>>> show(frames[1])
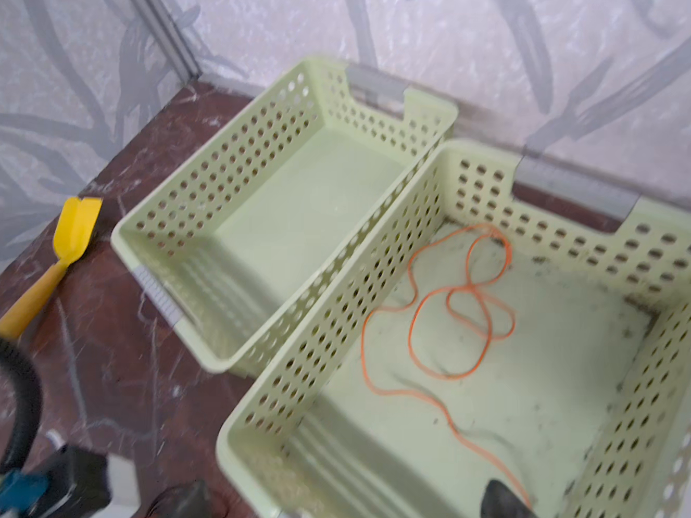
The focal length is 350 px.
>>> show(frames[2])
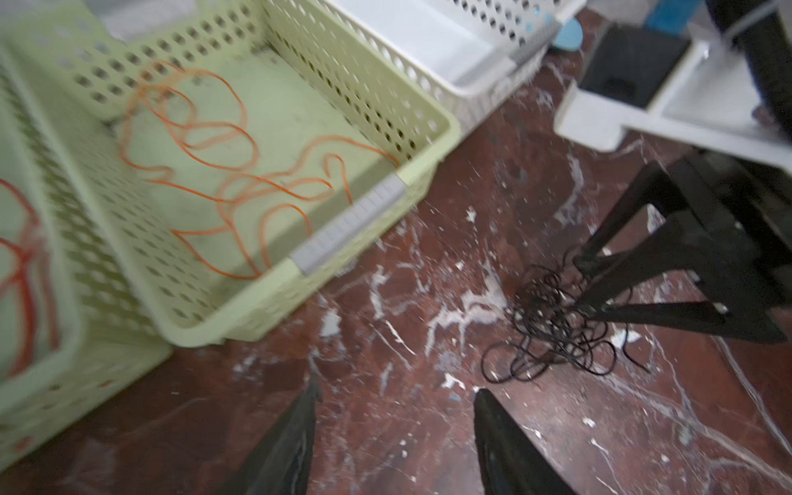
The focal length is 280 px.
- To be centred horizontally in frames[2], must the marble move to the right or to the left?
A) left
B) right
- A) left
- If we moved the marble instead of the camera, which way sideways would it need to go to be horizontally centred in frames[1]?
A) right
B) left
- A) right
